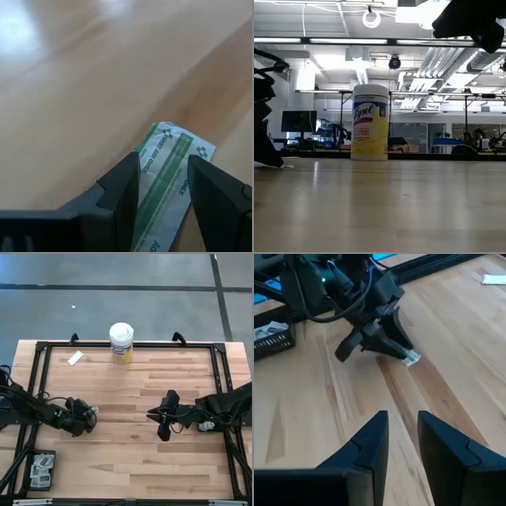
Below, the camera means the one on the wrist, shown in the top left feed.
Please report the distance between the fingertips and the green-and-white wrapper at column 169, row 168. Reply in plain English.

It's 0.3 centimetres.

